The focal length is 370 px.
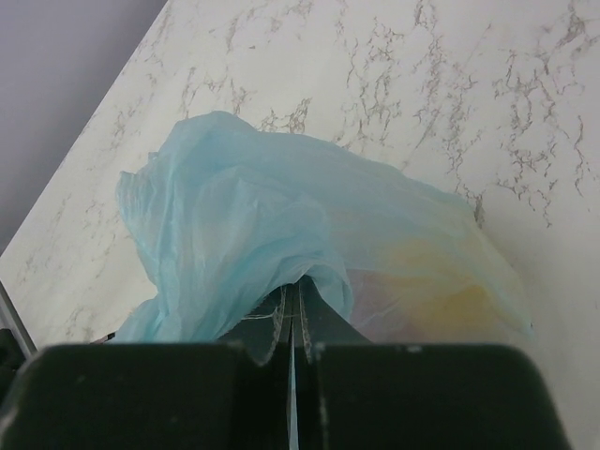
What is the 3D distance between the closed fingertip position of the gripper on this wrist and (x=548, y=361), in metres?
0.219

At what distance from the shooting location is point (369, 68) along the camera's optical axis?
0.409m

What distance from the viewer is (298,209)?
0.435 ft

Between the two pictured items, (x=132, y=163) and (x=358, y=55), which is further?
(x=132, y=163)

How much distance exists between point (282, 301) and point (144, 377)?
7.5cm

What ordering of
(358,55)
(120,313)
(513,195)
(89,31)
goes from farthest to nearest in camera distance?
(89,31)
(120,313)
(358,55)
(513,195)

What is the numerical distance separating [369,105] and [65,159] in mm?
573

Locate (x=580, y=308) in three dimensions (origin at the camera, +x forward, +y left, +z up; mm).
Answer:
(255, -199, -58)

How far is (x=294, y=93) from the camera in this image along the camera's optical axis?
0.451 meters

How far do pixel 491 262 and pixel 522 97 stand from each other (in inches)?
6.06

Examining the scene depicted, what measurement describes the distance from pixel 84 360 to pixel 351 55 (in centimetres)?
45.7

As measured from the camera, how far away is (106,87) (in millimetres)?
723

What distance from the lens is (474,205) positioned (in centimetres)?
31.0

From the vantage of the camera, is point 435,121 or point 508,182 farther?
point 435,121

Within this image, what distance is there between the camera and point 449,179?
328 millimetres

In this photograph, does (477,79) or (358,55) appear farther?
(358,55)

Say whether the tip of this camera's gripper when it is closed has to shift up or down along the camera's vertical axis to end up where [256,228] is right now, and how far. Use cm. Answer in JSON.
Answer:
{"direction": "up", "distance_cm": 2.0}

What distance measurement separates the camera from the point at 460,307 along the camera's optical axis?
279 mm

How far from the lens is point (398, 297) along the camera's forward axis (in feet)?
0.919

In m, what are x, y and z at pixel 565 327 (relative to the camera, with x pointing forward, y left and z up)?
(0.256, -0.189, -0.072)

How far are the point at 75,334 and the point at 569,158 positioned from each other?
59.4cm

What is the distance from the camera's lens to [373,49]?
417 millimetres

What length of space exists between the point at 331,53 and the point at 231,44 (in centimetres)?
18.4

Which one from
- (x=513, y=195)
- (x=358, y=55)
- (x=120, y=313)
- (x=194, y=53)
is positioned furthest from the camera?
(x=194, y=53)

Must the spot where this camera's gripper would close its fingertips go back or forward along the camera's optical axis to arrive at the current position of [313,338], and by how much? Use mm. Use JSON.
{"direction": "back", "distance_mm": 70}

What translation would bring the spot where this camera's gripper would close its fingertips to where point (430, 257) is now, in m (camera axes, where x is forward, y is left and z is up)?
(0.126, -0.102, -0.003)

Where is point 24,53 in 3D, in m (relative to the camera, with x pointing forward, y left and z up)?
(0.611, 0.461, 0.290)
